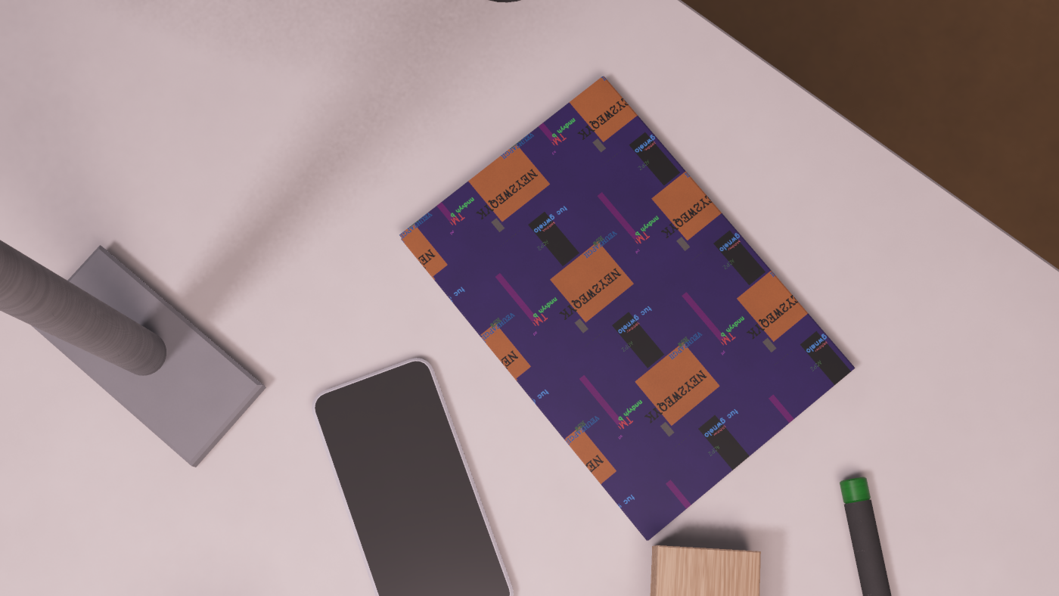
**In the actual world, the book at (626, 306) is how far from the spot at pixel (875, 311)?**
approx. 14.6cm

**How far off is the spot at pixel (795, 387) from the spot at pixel (281, 246)?**
approx. 30.9cm

**What is the depth value of the spot at pixel (866, 252)?**
approx. 82.5cm

**Where along the depth axis is the book at (626, 306), counting from the camera?**
approx. 80.8cm

**Estimate the distance that separates the spot at pixel (866, 252) and the spot at pixel (675, 218).**
approx. 11.5cm

**Report the point-to-point distance between the spot at pixel (144, 346) and the spot at pixel (826, 427).**
approx. 38.3cm

**how far away is the spot at pixel (795, 387) from the camera in this shot**
approx. 79.9cm

